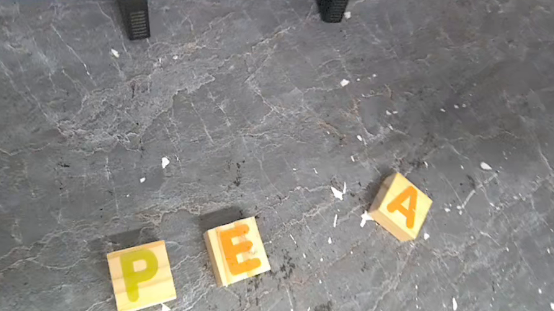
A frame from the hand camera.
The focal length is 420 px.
the wooden block at x=234, y=241 measured width (mm): 31
range to the yellow letter at x=143, y=254 (mm): 214
dist the wooden block at x=234, y=241 to the yellow letter at x=143, y=254 (mm): 49
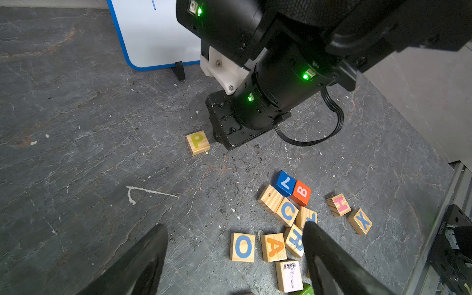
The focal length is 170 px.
range to the wooden block at x=199, y=144 (mm): 259
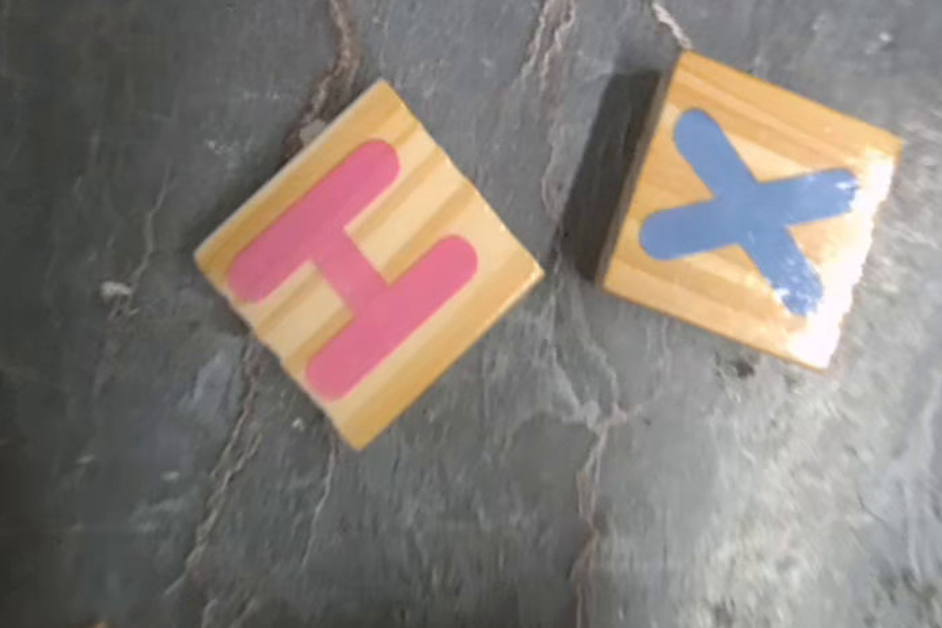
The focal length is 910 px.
range to the wooden block at x=756, y=191 (mm): 111
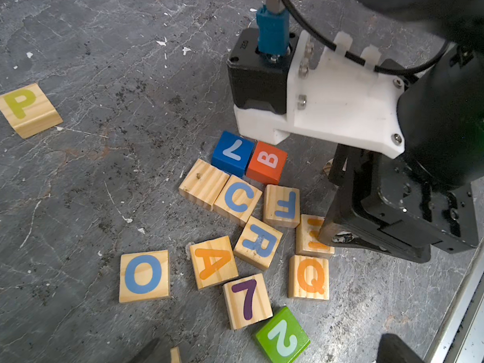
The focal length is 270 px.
range to the wooden block at x=202, y=185 (mm): 212
